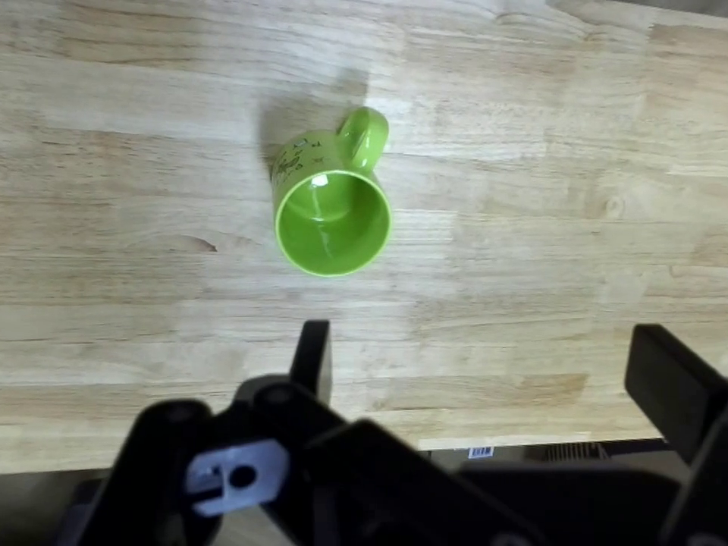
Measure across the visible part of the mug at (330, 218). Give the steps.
True size ≈ 11.6 cm
Opposite edges: (328, 130), (332, 276)
Size in the image = √((332 − 328)² + (276 − 130)²) = 146 px
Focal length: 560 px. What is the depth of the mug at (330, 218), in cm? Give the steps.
Depth = focal length × true size ÷ size in the image = 560 × 11.6 ÷ 146 = 44.5 cm
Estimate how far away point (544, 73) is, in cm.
46.9
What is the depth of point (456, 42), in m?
0.443
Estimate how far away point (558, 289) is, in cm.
59.7
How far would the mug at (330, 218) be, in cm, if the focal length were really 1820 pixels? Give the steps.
Depth = focal length × true size ÷ size in the image = 1820 × 11.6 ÷ 146 = 144.6 cm
